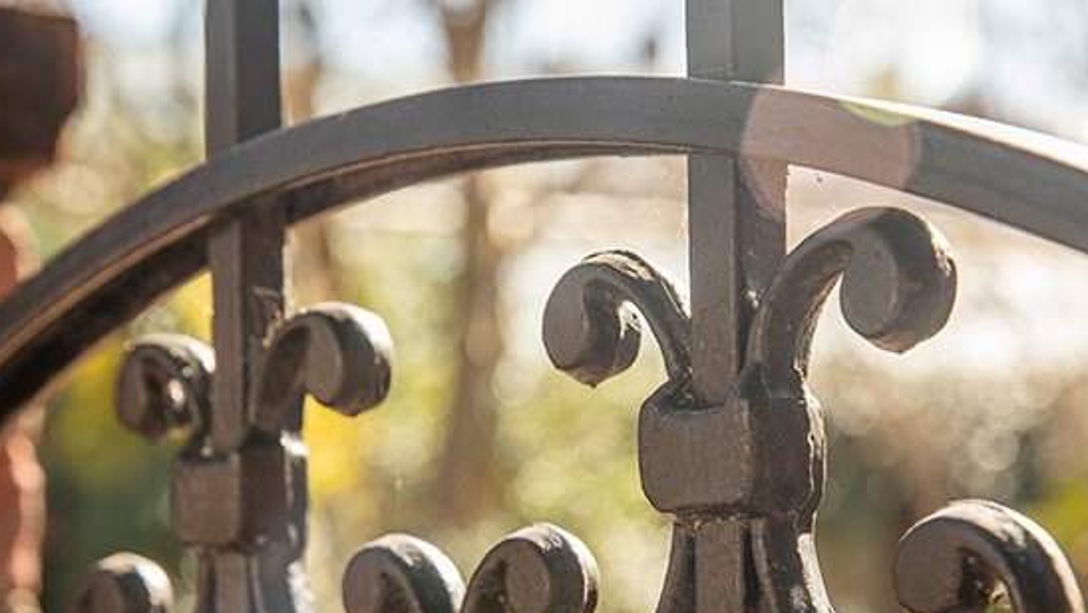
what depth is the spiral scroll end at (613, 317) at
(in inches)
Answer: I'd say 25.8 inches.
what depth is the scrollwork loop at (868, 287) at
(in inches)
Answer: I'd say 23.2 inches.
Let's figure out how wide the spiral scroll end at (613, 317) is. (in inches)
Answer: It measures about 1.6 inches.
